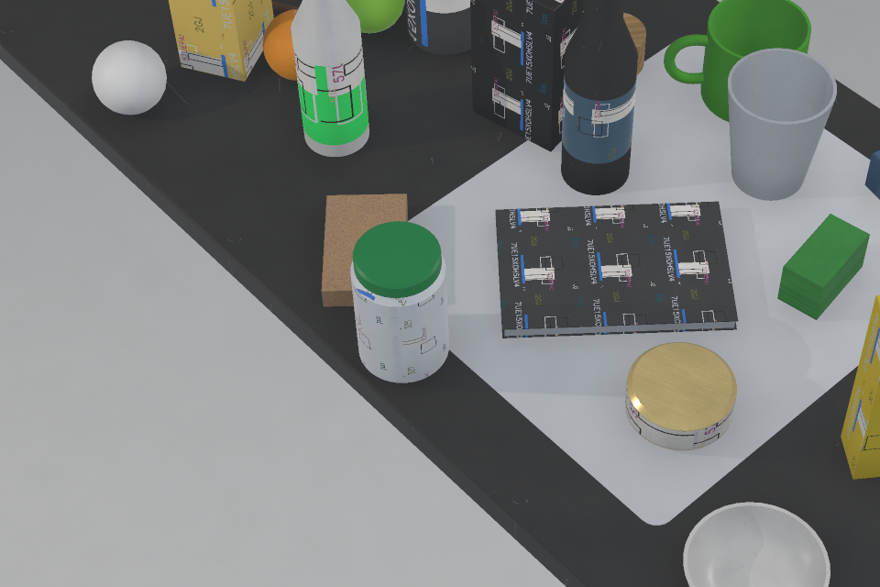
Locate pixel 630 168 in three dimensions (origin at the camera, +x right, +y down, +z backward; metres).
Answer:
(0.167, -0.110, -1.582)

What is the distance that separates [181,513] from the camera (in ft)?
7.45

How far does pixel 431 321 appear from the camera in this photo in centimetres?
138.7

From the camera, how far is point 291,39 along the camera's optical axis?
161.8cm

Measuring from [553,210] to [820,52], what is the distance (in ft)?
4.44

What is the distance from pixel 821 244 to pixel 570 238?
0.21m

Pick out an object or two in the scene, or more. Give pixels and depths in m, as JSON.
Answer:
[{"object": "ball", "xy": [128, 77], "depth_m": 1.593}, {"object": "box", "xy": [823, 266], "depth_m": 1.449}]

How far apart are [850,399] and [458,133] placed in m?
0.45

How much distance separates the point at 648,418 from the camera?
1.37 m

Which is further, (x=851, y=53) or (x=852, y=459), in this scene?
(x=851, y=53)

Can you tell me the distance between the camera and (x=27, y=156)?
2.67m

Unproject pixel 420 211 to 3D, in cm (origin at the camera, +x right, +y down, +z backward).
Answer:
(-1.7, -7.1, -155.7)

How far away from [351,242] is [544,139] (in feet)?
0.68

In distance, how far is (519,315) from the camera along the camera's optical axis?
1.47 m

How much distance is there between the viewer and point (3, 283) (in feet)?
8.26

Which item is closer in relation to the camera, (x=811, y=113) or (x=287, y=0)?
(x=811, y=113)

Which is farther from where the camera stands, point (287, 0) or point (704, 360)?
point (287, 0)

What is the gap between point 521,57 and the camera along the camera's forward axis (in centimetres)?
153.4
